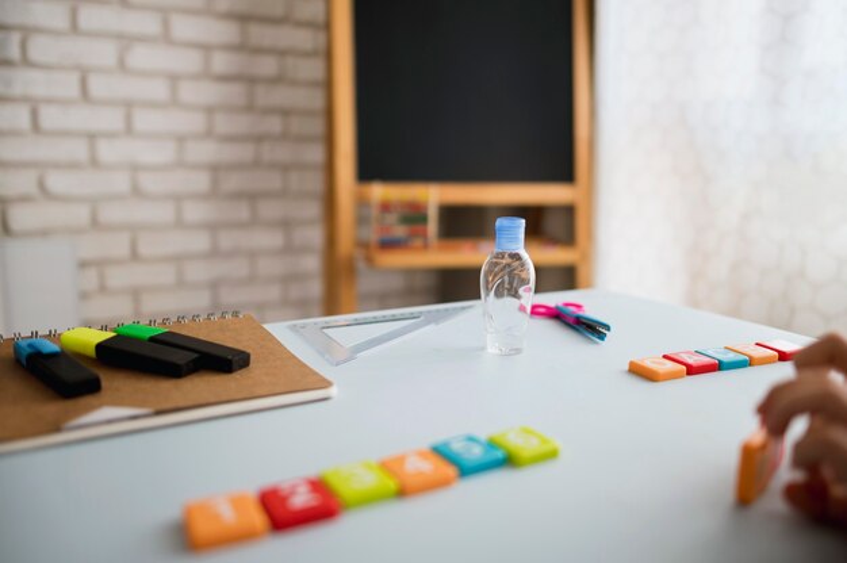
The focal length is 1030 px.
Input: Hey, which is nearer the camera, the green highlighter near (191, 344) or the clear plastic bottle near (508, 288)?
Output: the green highlighter
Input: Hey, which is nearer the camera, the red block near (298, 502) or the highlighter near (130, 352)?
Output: the red block
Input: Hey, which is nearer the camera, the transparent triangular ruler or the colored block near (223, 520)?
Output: the colored block
